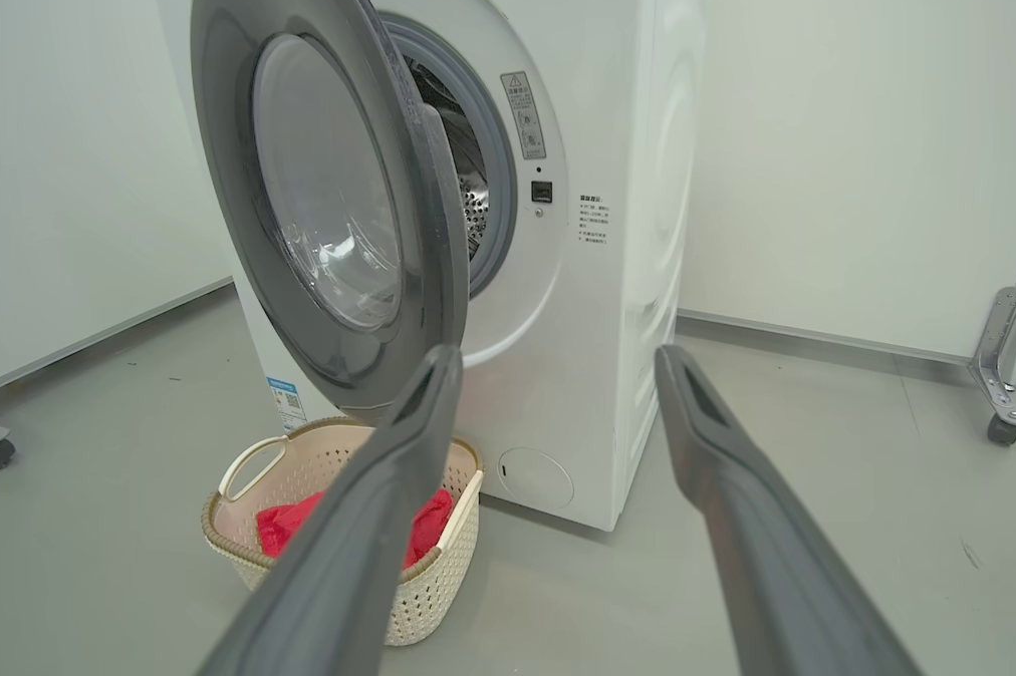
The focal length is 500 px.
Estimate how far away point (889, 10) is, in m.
0.693
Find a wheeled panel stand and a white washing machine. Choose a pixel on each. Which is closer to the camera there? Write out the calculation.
Wheeled panel stand: pixel (1009, 418), depth ≈ 76.9 cm
White washing machine: pixel (536, 176), depth ≈ 46.4 cm
Depths: 46.4 < 76.9
Closer: white washing machine
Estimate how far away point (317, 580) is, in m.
0.060
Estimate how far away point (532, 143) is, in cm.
45.1
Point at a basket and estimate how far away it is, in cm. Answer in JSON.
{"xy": [318, 448], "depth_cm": 65.6}
